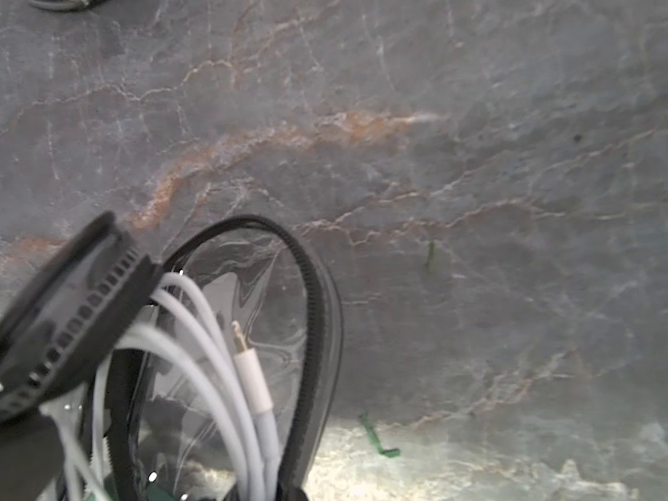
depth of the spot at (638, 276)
around 14.8 cm
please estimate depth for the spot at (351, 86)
around 15.1 cm
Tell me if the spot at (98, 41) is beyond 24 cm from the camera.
no
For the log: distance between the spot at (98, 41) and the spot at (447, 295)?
around 15.7 cm
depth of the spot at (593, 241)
around 14.8 cm
